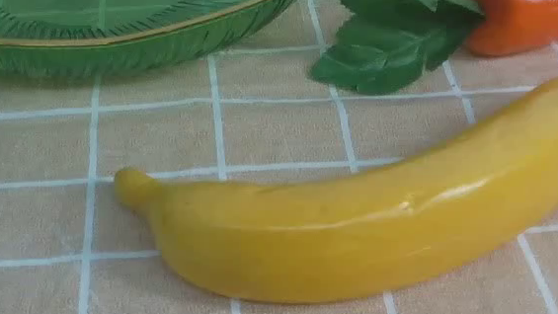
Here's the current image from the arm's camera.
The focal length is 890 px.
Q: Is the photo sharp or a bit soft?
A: A bit soft
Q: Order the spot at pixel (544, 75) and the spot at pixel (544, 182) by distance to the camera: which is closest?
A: the spot at pixel (544, 182)
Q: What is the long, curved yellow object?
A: A banana, possibly a fake one
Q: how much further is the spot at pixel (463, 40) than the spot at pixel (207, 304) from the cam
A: 3.8 inches
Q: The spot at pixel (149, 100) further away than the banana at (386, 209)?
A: yes
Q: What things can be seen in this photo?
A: Banana, green dish, green leaves, orange-red object, checked cloth
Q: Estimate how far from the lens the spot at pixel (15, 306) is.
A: 10.9 inches
